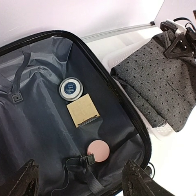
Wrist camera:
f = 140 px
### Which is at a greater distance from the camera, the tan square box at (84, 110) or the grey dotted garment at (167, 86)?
the tan square box

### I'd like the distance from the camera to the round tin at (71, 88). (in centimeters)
37.0 cm

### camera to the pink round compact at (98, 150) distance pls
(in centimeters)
31.7 cm

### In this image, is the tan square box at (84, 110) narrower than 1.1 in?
nope

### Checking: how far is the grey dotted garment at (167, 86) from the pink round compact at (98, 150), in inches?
8.9 in

